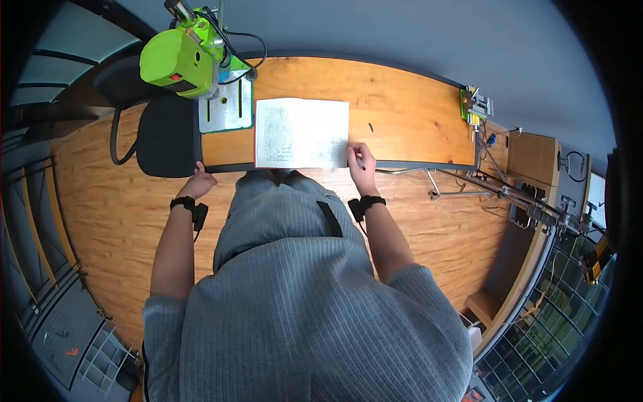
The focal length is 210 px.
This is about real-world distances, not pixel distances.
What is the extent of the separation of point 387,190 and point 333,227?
135.2cm

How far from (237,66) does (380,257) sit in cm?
67.8

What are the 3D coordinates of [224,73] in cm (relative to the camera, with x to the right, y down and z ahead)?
(-25.4, -38.5, 49.6)

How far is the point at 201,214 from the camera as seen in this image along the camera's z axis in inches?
18.73

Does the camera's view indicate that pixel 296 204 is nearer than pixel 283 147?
Yes

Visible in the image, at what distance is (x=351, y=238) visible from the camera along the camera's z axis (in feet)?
1.285

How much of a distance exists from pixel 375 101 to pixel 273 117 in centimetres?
34.7

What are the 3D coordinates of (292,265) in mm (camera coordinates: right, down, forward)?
(-22, 88, 274)

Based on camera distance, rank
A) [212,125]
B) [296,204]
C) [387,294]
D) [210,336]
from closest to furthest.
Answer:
1. [210,336]
2. [387,294]
3. [296,204]
4. [212,125]

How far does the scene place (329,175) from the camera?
1.582 m

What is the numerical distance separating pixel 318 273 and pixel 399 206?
1609 millimetres

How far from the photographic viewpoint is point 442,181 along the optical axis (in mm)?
1682

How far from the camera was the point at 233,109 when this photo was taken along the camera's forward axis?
0.541 metres

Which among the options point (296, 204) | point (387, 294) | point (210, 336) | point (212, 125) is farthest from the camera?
point (212, 125)

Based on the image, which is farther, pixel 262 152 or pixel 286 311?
pixel 262 152

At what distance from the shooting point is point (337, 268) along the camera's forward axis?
282 millimetres

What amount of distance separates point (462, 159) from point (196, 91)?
1007 millimetres

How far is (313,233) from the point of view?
372 millimetres

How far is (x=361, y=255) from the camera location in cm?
38.4

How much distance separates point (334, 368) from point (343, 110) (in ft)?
2.048

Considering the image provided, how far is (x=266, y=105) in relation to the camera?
1.842 feet

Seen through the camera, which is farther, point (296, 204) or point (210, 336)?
point (296, 204)

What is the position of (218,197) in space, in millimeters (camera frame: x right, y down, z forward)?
(-671, -26, 1433)
